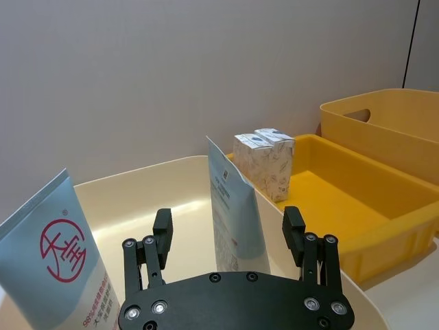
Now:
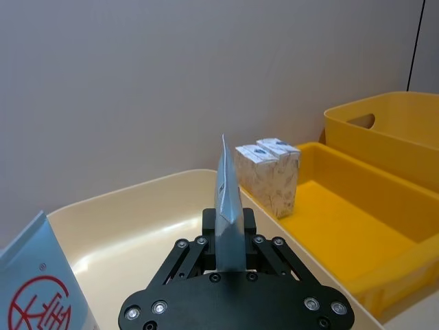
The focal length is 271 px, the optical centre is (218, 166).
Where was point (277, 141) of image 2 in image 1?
[273, 131]
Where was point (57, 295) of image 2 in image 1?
[76, 237]
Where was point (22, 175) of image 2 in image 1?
[40, 154]
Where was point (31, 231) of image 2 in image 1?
[56, 182]
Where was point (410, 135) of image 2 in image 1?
[404, 130]
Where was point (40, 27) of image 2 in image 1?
[61, 20]
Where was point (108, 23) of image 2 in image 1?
[121, 18]
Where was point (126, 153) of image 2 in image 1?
[134, 138]
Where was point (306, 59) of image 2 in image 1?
[304, 55]
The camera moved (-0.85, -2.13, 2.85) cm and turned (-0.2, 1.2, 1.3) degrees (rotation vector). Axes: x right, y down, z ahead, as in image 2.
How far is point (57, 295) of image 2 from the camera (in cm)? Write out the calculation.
In image 1: (76, 237)
Lens distortion: small
With the camera's turn undone = (76, 237) rotated by (0.2, -1.2, -1.3) degrees = (70, 240)
Parallax in y = 240 - 295 = -55 px
Pixels from centre = 240 - 166 = 74 px
Depth = (focal length * move down - pixels from centre * move ahead) / parallax = (271 * (-2.13) - 74 * 2.85) / (-55) = (-577.23 - 210.9) / (-55) = -788.13 / (-55) = 14.3 cm
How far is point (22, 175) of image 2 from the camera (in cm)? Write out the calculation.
In image 1: (40, 154)
Lens distortion: small
With the camera's turn undone = (40, 154) rotated by (0.2, -1.2, -1.3) degrees = (31, 157)
Parallax in y = 157 - 175 = -18 px
Pixels from centre = 157 - 166 = -9 px
Depth = (focal length * move down - pixels from centre * move ahead) / parallax = (271 * (-2.13) - (-9) * 2.85) / (-18) = (-577.23 - (-25.65)) / (-18) = -551.58 / (-18) = 30.6 cm
